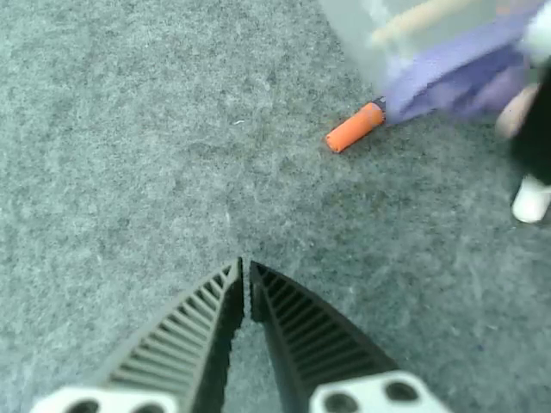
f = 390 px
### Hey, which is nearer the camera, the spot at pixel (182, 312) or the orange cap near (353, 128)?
spot at pixel (182, 312)

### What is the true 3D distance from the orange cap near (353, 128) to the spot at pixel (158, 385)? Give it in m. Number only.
0.138

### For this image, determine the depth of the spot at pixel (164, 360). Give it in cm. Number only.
8.6

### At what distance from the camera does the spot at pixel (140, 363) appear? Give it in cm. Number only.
8.5

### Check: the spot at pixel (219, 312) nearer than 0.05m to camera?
no

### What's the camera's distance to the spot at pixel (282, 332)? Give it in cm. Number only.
9.6

